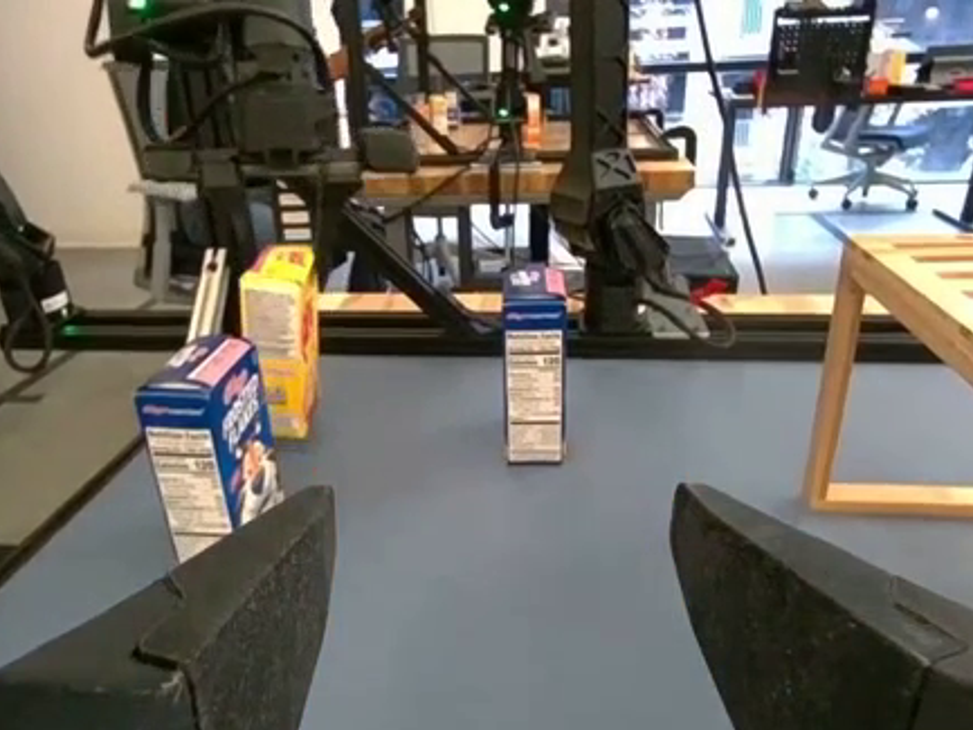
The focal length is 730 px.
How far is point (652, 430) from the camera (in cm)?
55.5
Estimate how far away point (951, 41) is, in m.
3.437
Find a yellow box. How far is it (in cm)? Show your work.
Location: (279, 281)
Opposite edges: (279, 245), (279, 436)
Apparent span = 436 - 245 = 191 px
Physical span ≈ 13.5 cm
Depth = focal length * physical span / apparent span = 730 * 13.5 / 191 = 51.6 cm
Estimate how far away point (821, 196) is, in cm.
397.1
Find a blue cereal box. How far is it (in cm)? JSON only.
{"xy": [203, 416], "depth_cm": 36.9}
